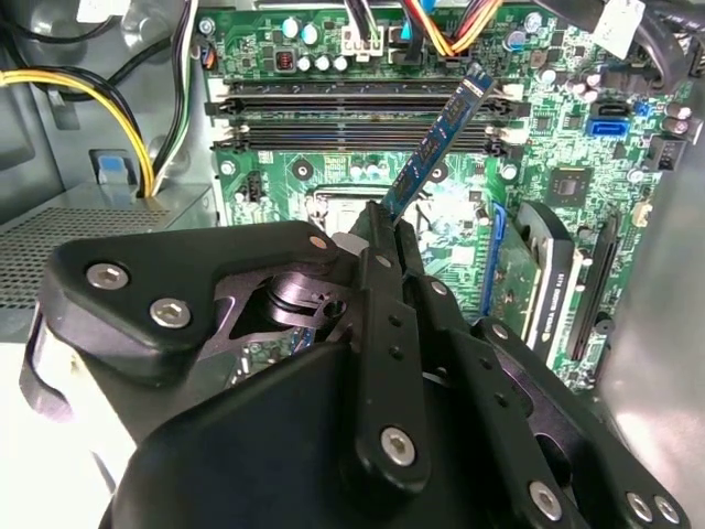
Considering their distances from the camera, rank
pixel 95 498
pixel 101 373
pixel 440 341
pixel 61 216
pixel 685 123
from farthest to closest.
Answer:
pixel 61 216 → pixel 685 123 → pixel 95 498 → pixel 440 341 → pixel 101 373

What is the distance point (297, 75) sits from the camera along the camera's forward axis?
0.219m

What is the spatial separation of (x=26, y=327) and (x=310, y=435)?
0.127 m

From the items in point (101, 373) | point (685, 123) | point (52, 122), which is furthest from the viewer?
point (52, 122)

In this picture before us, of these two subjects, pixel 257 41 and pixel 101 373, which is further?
pixel 257 41

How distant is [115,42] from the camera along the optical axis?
9.19 inches

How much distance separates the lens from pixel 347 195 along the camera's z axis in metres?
0.250

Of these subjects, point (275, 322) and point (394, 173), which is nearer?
point (275, 322)

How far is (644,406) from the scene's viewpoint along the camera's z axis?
25.4 cm

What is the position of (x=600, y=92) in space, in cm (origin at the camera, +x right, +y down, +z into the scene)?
(12.3, -8.3, 21.3)

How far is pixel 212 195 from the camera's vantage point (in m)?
0.269

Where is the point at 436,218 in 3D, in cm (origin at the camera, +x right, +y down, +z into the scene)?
(5.0, -2.5, 25.6)

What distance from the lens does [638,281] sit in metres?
0.259

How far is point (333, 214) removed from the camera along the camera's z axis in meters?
0.256

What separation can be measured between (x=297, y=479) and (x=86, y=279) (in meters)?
0.047

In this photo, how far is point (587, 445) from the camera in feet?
0.305

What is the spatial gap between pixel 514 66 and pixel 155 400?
0.216 metres

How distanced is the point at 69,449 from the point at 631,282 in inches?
11.80

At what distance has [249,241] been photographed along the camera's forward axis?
0.102m

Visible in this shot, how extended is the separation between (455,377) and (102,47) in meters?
0.255

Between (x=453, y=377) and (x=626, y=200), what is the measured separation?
20.1 centimetres

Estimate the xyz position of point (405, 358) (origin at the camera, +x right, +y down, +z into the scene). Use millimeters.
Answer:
(11, 20, 88)

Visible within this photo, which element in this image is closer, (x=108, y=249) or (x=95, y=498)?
(x=108, y=249)
